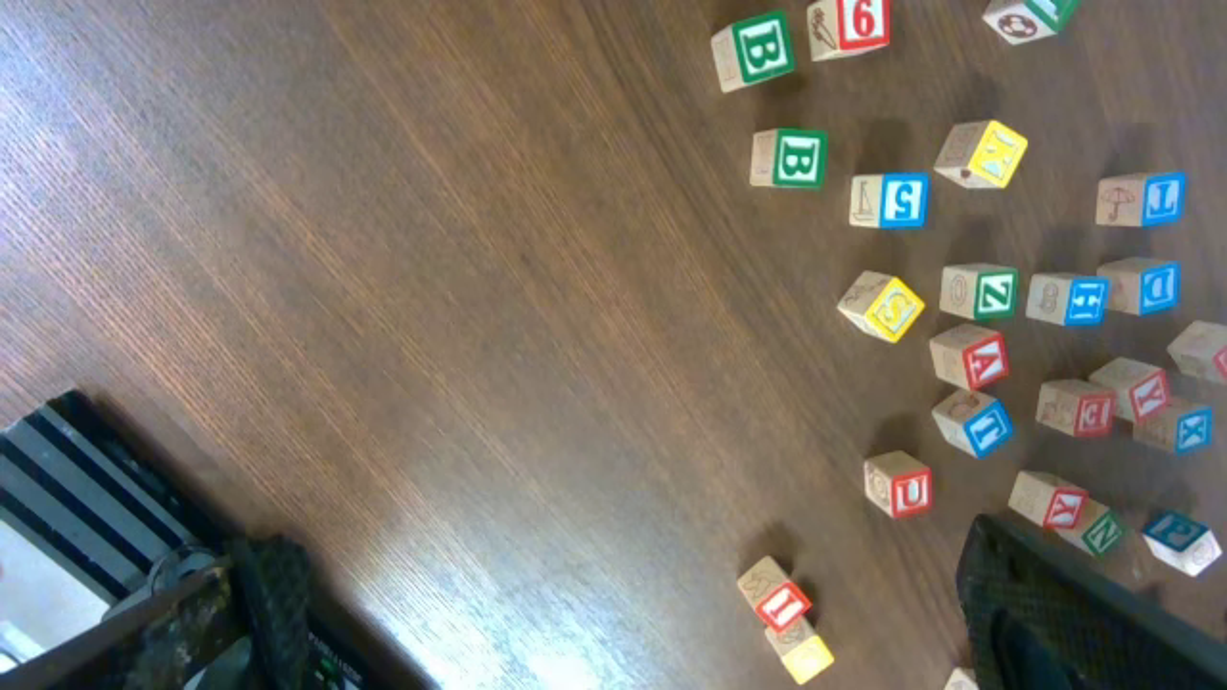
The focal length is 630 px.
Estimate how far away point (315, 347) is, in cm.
34.0
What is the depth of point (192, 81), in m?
0.30
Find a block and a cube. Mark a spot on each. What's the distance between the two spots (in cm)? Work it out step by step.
Block: pixel (986, 146), depth: about 36.0 cm
Cube: pixel (879, 305), depth: about 37.1 cm
Gap across the image: about 10.9 cm
Depth gap = 37.1 - 36.0 = 1.1 cm
Straight-line distance = sqrt(gap across the image^2 + depth gap^2) = sqrt(10.9^2 + 1.1^2) = 11.0 cm
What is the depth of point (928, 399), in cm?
43.0
